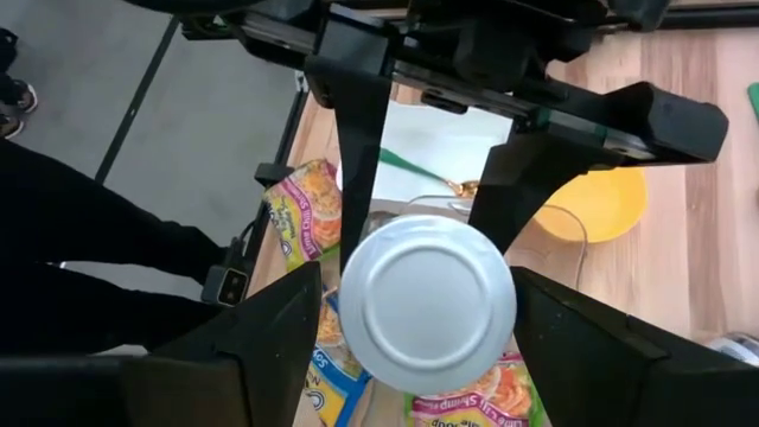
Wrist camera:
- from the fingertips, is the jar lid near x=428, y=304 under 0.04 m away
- yes
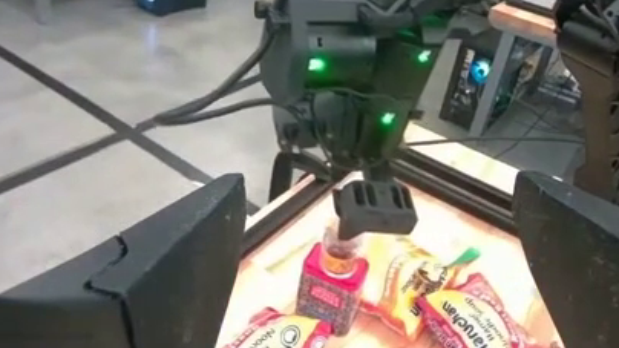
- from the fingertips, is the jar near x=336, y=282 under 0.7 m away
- yes
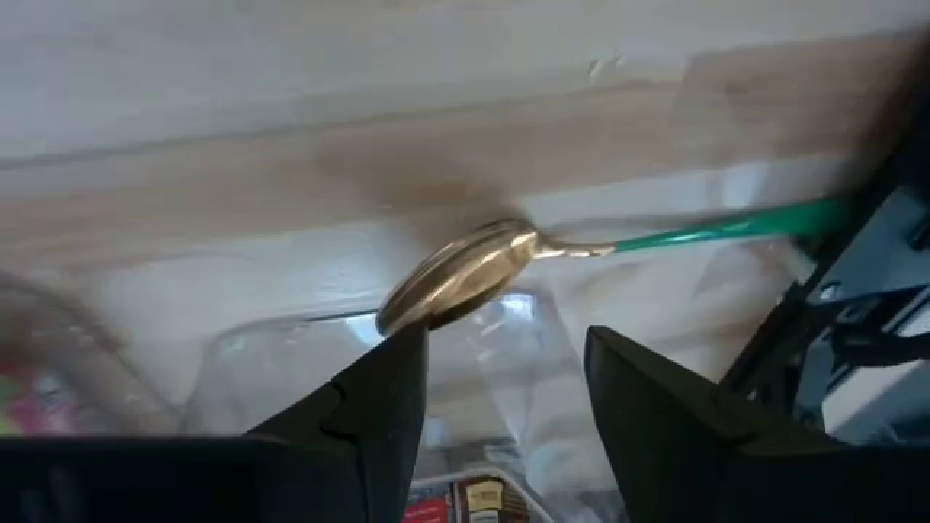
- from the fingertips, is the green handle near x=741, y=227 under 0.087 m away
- no
